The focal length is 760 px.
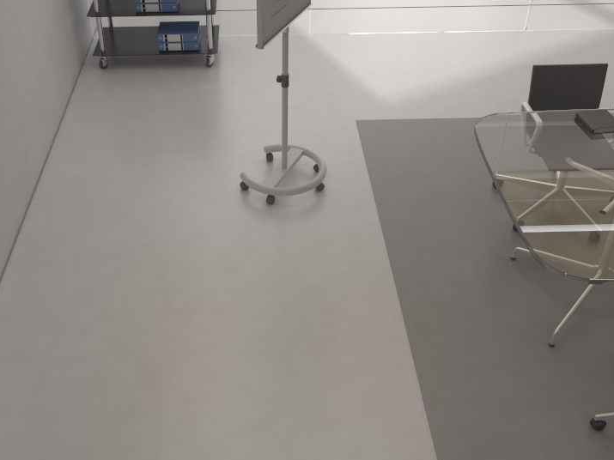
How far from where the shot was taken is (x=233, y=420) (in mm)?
3308

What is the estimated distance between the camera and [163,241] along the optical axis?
4.28 m

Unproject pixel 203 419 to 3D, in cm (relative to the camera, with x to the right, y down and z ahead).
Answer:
(-45, 82, 331)

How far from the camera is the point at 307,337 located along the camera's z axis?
146 inches

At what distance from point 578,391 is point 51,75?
382 cm

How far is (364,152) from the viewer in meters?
5.07

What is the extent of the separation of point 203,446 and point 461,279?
5.47 ft

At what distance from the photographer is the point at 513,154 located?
3.72 m

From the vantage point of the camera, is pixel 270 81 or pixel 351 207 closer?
pixel 351 207

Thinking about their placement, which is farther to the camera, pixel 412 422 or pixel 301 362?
pixel 301 362

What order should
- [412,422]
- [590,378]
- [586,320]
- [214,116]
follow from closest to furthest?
[412,422] < [590,378] < [586,320] < [214,116]

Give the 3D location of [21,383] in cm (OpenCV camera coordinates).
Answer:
(-131, 70, 343)

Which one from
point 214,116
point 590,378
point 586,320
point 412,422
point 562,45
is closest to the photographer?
point 412,422

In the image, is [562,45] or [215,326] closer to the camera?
[215,326]

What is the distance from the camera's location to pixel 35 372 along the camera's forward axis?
3490 mm

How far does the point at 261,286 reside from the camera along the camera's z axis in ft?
13.1

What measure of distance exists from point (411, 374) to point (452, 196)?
1.48 m

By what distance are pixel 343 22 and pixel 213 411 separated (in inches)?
164

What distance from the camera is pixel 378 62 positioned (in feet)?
20.3

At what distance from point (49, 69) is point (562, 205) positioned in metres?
3.45

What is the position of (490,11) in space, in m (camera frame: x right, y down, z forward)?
(1.57, -1.87, 6.58)

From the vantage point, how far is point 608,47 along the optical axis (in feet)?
21.2

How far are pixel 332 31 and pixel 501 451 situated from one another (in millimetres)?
4315
